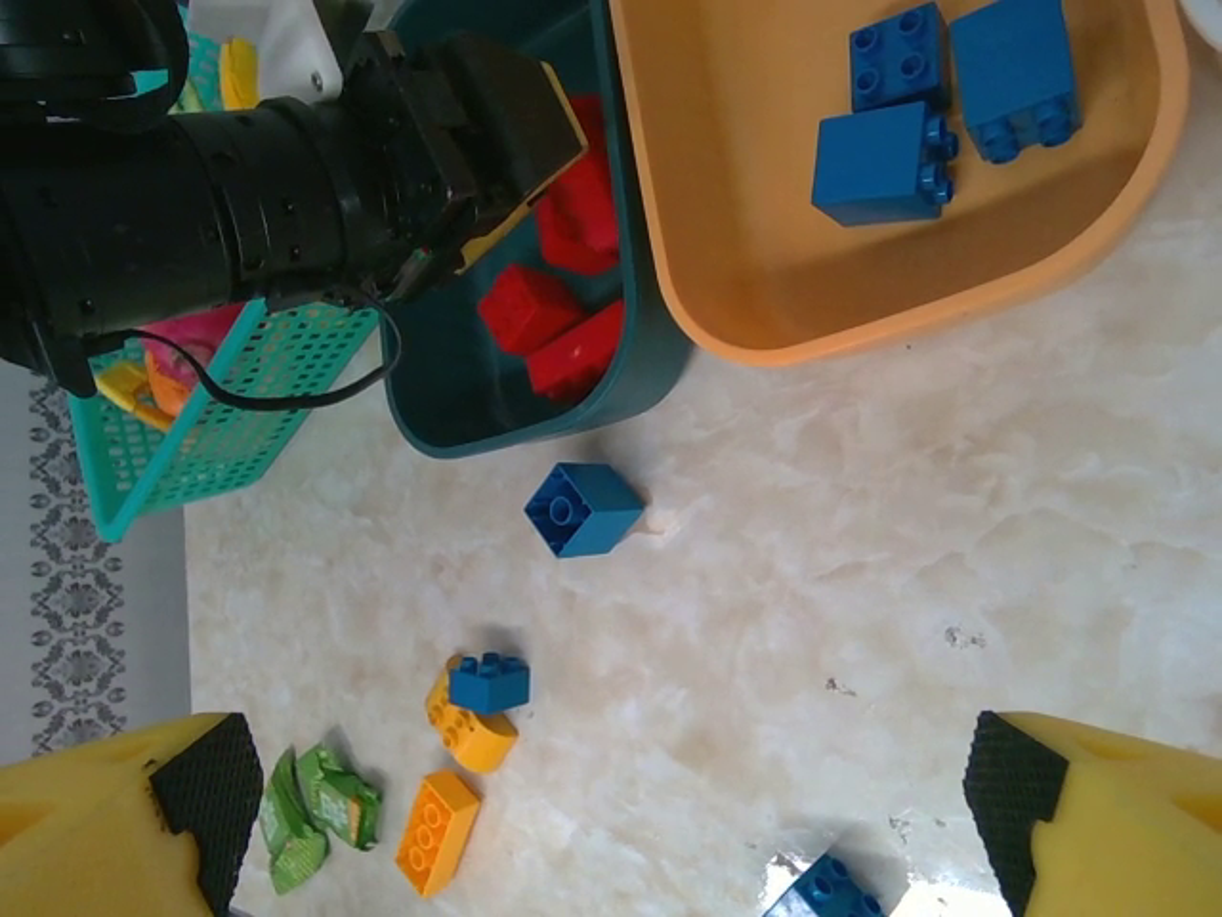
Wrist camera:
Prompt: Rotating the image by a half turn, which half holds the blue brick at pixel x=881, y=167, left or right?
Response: Left.

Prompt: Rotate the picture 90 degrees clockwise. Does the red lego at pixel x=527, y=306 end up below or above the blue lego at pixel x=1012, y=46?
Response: Above.

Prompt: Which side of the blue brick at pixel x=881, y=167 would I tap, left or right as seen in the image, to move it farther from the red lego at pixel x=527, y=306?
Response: Left.

